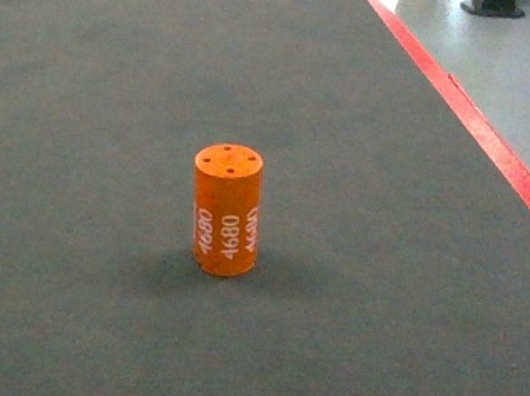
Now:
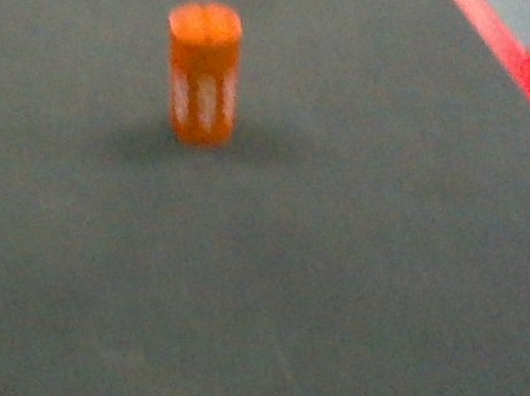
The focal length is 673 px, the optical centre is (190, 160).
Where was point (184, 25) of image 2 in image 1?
[208, 161]
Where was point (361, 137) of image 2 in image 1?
[381, 268]
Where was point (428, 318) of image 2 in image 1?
out of view
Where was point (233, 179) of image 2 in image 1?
[255, 310]
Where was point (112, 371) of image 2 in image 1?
out of view
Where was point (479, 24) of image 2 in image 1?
[491, 154]
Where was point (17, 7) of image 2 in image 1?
[50, 139]
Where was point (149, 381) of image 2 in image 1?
out of view
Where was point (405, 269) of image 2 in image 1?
out of view
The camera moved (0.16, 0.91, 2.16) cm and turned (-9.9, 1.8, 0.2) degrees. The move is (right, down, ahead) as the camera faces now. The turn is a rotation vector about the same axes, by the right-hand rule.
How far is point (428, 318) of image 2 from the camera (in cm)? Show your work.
Match in image 1: out of view, so can't triangulate
Estimated depth ≈ 34.3 cm
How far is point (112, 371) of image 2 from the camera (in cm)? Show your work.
Match in image 1: out of view, so can't triangulate
Estimated depth ≈ 31.4 cm
